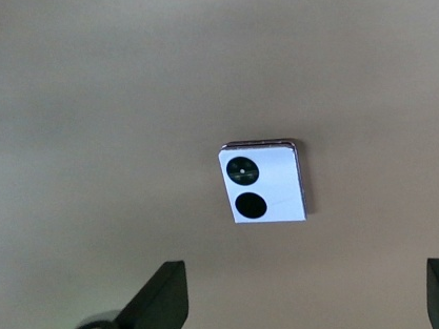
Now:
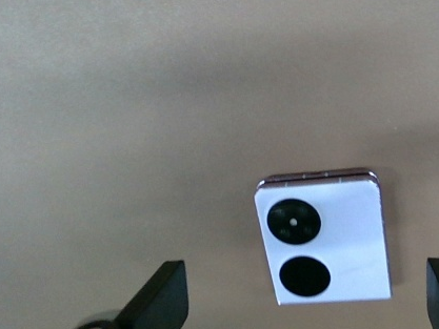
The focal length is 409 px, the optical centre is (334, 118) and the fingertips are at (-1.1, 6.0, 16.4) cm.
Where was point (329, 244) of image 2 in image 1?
[264, 186]
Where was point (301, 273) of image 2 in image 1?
[248, 203]
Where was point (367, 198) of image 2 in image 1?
[287, 158]
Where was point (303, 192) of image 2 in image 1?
[248, 153]
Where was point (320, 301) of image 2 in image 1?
[261, 221]
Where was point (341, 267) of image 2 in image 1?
[273, 200]
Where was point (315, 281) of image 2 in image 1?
[257, 208]
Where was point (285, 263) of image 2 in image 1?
[238, 196]
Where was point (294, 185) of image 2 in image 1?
[243, 148]
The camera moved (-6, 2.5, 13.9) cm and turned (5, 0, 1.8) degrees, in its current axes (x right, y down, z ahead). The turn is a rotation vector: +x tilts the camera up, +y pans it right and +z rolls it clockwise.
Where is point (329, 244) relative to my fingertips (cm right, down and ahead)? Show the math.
In image 1: (264, 186)
Lens distortion: small
Corrected for the turn = (264, 186) rotated by (-5, 0, -1.8) degrees = (265, 226)
Shift in x = 265 − 329 = -64 px
Pixels from centre = 265 − 334 = -69 px
Depth = (focal length × move right − pixels from centre × move ahead) / shift = (409 × (-6) − (-69) × 13.9) / (-64) = (-2454 − (-959.1)) / (-64) = -1494.9 / (-64) = 23.4 cm
Right of the camera = (x − centre x) × depth / focal length = (329 − 334) × 23.4 / 409 = -0.3 cm
Down from the camera = (y − centre y) × depth / focal length = (244 − 118) × 23.4 / 409 = 7.2 cm
Offset = (right, down, depth) − fingertips = (-0.3, 7.2, 23.4) − (-1.1, 6.0, 16.4) = (0.8, 1.2, 7.0) cm
Is that point where the fingertips would close? no
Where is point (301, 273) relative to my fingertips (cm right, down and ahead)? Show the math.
In image 1: (248, 203)
Lens distortion: small
Corrected for the turn = (248, 203) rotated by (-5, 0, -1.8) degrees = (249, 244)
Shift in x = 249 − 301 = -52 px
Pixels from centre = 249 − 334 = -85 px
Depth = (focal length × move right − pixels from centre × move ahead) / shift = (409 × (-6) − (-85) × 13.9) / (-52) = (-2454 − (-1181.5)) / (-52) = -1272.5 / (-52) = 24.5 cm
Right of the camera = (x − centre x) × depth / focal length = (301 − 334) × 24.5 / 409 = -2.0 cm
Down from the camera = (y − centre y) × depth / focal length = (273 − 118) × 24.5 / 409 = 9.3 cm
Offset = (right, down, depth) − fingertips = (-2.0, 9.3, 24.5) − (-1.1, 6.0, 16.4) = (-0.9, 3.3, 8.1) cm
Is that point where the fingertips would close? no
